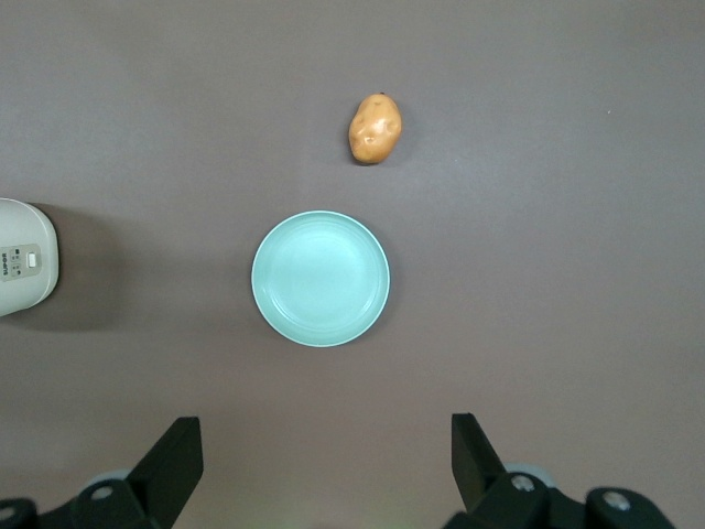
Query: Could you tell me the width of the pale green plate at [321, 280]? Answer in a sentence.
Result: The true width of the pale green plate at [321, 280] is 19.8 cm.
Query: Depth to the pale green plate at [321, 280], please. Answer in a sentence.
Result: The z-distance from the camera to the pale green plate at [321, 280] is 62.6 cm.
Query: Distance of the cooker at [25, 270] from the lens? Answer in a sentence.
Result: Relative to the camera, the cooker at [25, 270] sits at a depth of 55.4 cm.
